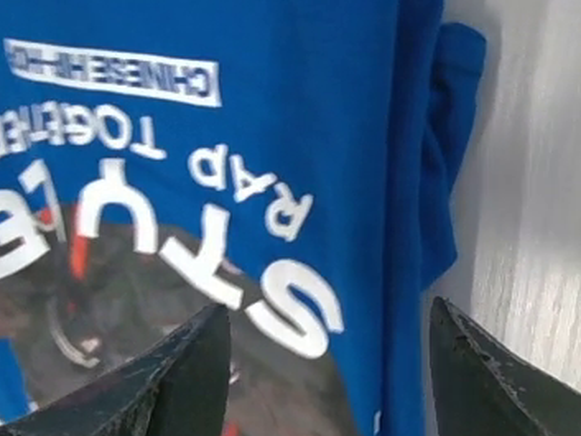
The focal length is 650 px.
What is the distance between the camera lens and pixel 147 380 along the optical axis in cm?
9.8

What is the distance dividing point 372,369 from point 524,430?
0.300ft

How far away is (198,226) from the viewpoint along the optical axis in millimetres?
186

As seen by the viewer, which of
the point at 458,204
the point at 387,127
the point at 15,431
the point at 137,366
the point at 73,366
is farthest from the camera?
the point at 73,366

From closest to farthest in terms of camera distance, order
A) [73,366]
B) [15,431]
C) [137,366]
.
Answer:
[15,431] < [137,366] < [73,366]

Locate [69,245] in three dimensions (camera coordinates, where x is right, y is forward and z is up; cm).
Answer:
(-7.3, 22.1, -0.9)

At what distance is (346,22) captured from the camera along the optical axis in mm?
141

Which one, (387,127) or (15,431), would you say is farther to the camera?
(387,127)

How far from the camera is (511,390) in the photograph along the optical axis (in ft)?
0.295

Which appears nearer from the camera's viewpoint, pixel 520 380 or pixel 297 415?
pixel 520 380

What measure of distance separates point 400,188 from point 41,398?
17.4cm

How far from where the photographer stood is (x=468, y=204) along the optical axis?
169mm

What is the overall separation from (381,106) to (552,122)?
4.3cm

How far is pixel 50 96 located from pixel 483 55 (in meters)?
0.133

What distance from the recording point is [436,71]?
0.492ft

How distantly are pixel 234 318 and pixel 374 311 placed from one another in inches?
1.88

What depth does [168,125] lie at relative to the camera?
0.179 m

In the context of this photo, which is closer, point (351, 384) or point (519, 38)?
point (519, 38)

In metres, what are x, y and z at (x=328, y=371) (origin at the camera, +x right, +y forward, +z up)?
(0.011, 0.177, -0.042)

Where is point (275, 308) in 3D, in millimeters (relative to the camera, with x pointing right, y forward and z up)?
(-4, 181, -25)

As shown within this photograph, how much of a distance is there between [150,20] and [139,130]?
0.103 ft

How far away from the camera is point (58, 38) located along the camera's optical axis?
7.75 inches

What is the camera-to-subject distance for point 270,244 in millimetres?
173
